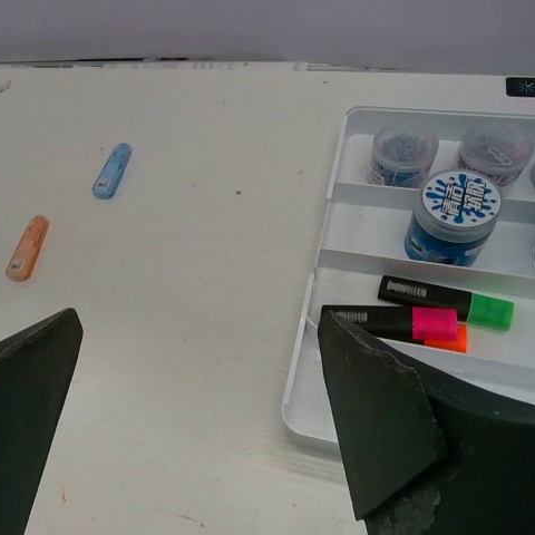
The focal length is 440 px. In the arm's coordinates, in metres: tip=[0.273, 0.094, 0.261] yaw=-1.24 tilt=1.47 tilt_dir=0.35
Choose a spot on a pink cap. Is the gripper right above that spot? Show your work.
Pink cap: pixel (433, 323)
Spot straight below the gripper: (267, 458)
Offset right in the picture ≈ 0.139 m
Offset up in the picture ≈ 0.088 m
Picture right, in the arm's axes = (cos(yaw), sin(yaw)) = (cos(-1.24), sin(-1.24)) = (0.325, -0.946)
Picture up, in the arm's axes = (-sin(yaw), cos(yaw)) = (0.946, 0.325)
Move = offset right × picture right + offset up × picture up = 0.139 × (0.325, -0.946) + 0.088 × (0.946, 0.325) = (0.128, -0.103) m
Target = tip + move = (0.273, 0.094) + (0.128, -0.103) = (0.401, -0.009) m
Length of the move = √(0.128² + (-0.103)²) = 0.164 m
Lined up (within 0.02 m)? 0.164 ≥ 0.02, so no
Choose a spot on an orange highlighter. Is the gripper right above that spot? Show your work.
Orange highlighter: pixel (21, 264)
Spot straight below the gripper: (267, 458)
Offset right in the picture ≈ -0.260 m
Offset up in the picture ≈ 0.204 m
Picture right, in the arm's axes = (cos(yaw), sin(yaw)) = (cos(-1.24), sin(-1.24)) = (0.325, -0.946)
Picture up, in the arm's axes = (-sin(yaw), cos(yaw)) = (0.946, 0.325)
Move = offset right × picture right + offset up × picture up = -0.260 × (0.325, -0.946) + 0.204 × (0.946, 0.325) = (0.108, 0.312) m
Target = tip + move = (0.273, 0.094) + (0.108, 0.312) = (0.381, 0.406) m
Length of the move = √(0.108² + 0.312²) = 0.330 m
Lined up (within 0.02 m)? 0.330 ≥ 0.02, so no
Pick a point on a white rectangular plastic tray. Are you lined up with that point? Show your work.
White rectangular plastic tray: pixel (524, 362)
Spot straight below the gripper: (267, 458)
Offset right in the picture ≈ 0.210 m
Offset up in the picture ≈ 0.063 m
Picture right, in the arm's axes = (cos(yaw), sin(yaw)) = (cos(-1.24), sin(-1.24)) = (0.325, -0.946)
Picture up, in the arm's axes = (-sin(yaw), cos(yaw)) = (0.946, 0.325)
Move = offset right × picture right + offset up × picture up = 0.210 × (0.325, -0.946) + 0.063 × (0.946, 0.325) = (0.128, -0.178) m
Target = tip + move = (0.273, 0.094) + (0.128, -0.178) = (0.401, -0.084) m
Length of the move = √(0.128² + (-0.178)²) = 0.219 m
Lined up (within 0.02 m)? 0.219 ≥ 0.02, so no
